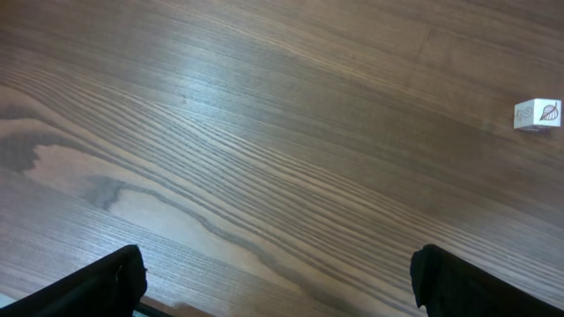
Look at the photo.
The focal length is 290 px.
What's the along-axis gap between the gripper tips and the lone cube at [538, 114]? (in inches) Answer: Close to 9.4 in.
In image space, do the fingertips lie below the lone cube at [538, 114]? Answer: Yes.
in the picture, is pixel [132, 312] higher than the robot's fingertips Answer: No.
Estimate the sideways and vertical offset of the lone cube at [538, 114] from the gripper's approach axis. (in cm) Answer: It's 28.8 cm to the right and 2.3 cm down in the gripper's frame.
